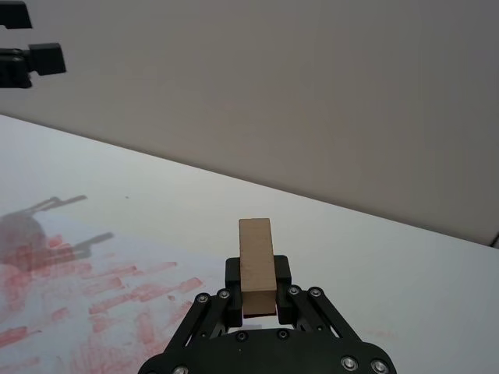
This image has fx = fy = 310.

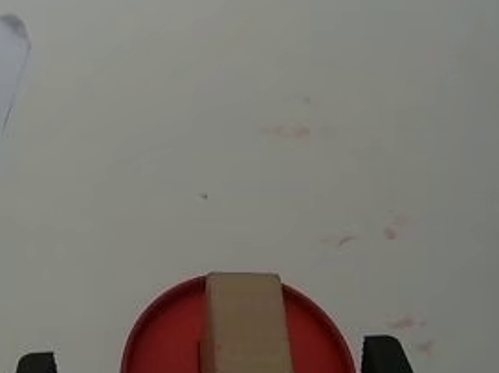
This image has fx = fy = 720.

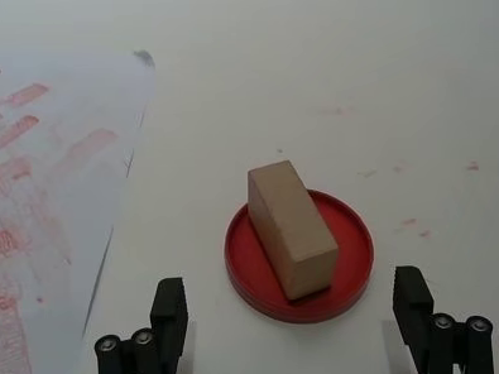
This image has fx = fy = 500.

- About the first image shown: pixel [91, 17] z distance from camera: 417 millimetres
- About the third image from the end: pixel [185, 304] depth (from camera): 270 millimetres
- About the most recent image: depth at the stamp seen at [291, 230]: 193 millimetres
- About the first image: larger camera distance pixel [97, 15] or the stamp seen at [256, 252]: pixel [97, 15]
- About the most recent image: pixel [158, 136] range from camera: 270 millimetres
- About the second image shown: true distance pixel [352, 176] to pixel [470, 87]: 74 millimetres
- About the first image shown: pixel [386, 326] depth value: 277 millimetres
